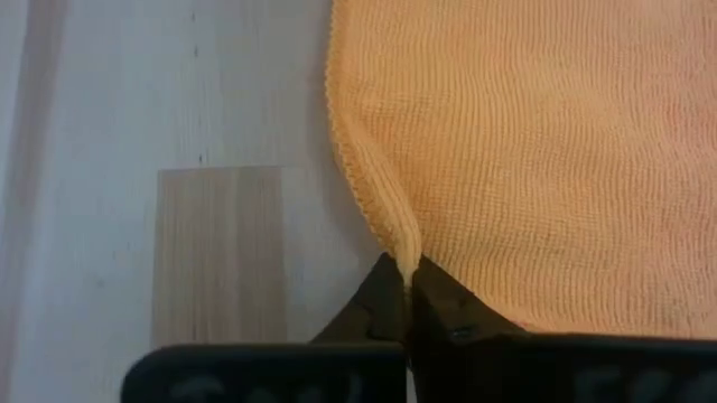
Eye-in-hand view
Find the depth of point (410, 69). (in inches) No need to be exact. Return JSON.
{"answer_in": 5}
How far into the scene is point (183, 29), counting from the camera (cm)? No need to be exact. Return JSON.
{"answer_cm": 12}
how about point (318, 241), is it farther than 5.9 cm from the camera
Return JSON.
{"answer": true}
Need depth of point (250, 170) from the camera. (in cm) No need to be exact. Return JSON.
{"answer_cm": 11}
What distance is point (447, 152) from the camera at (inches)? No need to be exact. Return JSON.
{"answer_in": 5}
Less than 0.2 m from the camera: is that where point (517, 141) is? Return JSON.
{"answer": true}
